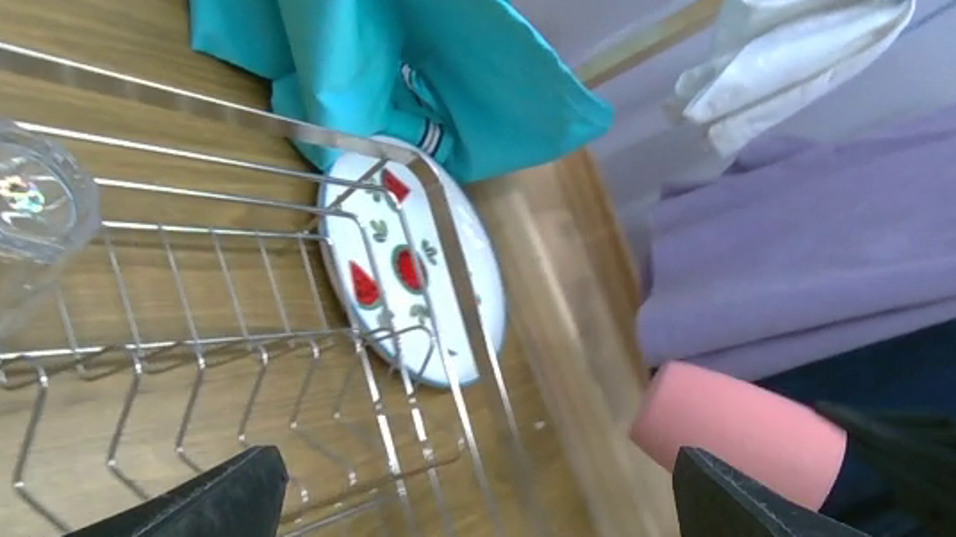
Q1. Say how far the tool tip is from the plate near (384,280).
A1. 38.8 cm.

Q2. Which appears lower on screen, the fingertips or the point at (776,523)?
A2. The point at (776,523).

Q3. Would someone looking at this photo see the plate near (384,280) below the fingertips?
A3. No.

